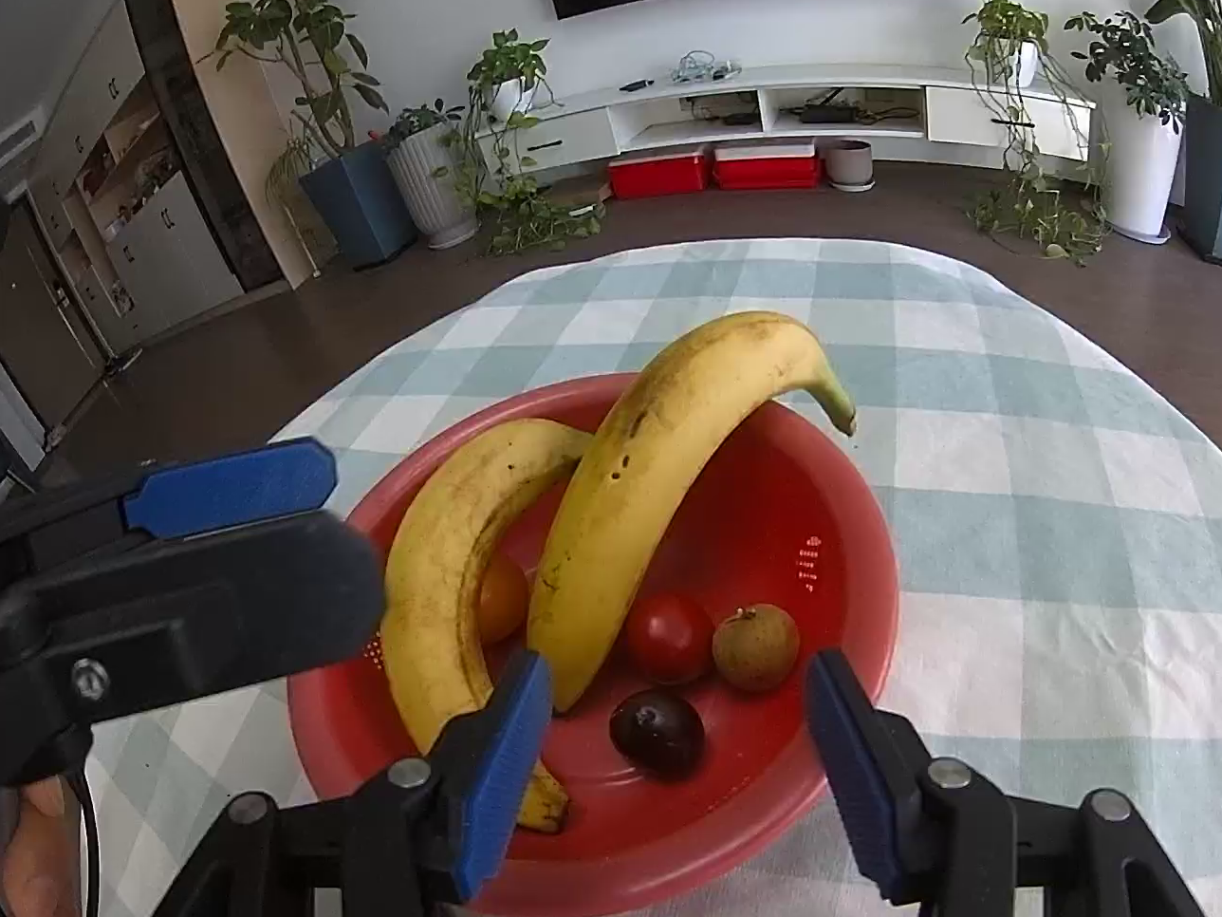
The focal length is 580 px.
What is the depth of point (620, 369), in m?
0.331
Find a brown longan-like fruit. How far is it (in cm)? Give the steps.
Pixel: (755, 648)
Endpoints: (756, 605), (756, 693)
Size in the image = 693 - 605 = 88 px
True size ≈ 2.7 cm
Depth = focal length * true size / size in the image = 580 * 2.7 / 88 = 17.8 cm
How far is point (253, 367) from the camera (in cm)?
178.5
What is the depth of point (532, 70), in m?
1.521
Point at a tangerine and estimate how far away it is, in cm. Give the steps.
Pixel: (501, 598)
Endpoints: (494, 646), (512, 559)
Size in the image = sqrt((512 - 494)^2 + (646 - 559)^2) = 89 px
True size ≈ 3.2 cm
Depth = focal length * true size / size in the image = 580 * 3.2 / 89 = 20.9 cm
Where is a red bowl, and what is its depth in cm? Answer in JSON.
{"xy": [826, 511], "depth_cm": 16.8}
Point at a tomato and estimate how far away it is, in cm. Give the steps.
Pixel: (670, 639)
Endpoints: (623, 636), (712, 641)
Size in the image = sqrt((712 - 623)^2 + (641 - 636)^2) = 89 px
True size ≈ 2.8 cm
Depth = focal length * true size / size in the image = 580 * 2.8 / 89 = 18.2 cm
